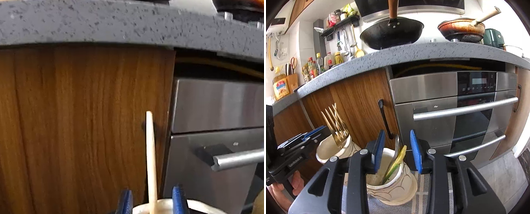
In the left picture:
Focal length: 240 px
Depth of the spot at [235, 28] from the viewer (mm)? approximately 271 mm
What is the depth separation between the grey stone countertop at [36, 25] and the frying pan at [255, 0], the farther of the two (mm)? approximately 349 mm
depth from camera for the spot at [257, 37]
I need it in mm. approximately 286 mm
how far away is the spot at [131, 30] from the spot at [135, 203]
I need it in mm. approximately 236 mm
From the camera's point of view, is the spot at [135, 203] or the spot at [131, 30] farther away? the spot at [135, 203]
